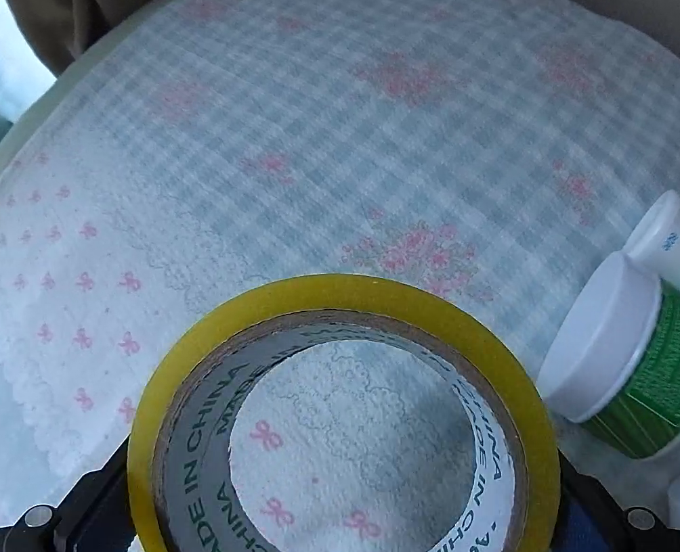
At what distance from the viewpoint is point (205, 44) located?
0.283m

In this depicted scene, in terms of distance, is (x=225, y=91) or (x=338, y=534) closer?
(x=338, y=534)

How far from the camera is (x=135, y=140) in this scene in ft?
0.858

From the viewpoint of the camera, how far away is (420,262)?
0.638 feet

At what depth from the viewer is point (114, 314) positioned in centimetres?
21.7

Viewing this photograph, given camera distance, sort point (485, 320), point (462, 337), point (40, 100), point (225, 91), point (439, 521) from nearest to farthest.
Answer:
1. point (462, 337)
2. point (439, 521)
3. point (485, 320)
4. point (225, 91)
5. point (40, 100)

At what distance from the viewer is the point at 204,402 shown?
9.1cm

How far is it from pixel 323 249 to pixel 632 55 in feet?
0.891

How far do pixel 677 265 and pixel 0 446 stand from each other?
41.1 cm

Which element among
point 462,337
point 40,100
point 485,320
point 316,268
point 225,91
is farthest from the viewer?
point 40,100

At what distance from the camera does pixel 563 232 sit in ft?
0.603

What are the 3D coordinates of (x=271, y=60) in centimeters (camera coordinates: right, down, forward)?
(-4.7, -15.1, 26.0)

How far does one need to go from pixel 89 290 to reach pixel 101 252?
0.025 m

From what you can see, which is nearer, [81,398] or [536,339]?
[536,339]

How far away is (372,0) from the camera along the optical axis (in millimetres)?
269

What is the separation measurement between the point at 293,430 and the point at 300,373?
2.7 cm

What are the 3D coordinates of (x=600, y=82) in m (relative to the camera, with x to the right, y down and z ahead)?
(0.167, -0.130, 0.211)

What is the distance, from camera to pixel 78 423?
19.9 centimetres

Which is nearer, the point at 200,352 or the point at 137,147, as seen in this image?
the point at 200,352

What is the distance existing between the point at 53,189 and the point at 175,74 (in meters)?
0.130

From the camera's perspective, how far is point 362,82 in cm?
23.7

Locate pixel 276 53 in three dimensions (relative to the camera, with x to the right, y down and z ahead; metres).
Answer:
(-0.044, -0.157, 0.262)

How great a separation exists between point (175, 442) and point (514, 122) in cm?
22.1
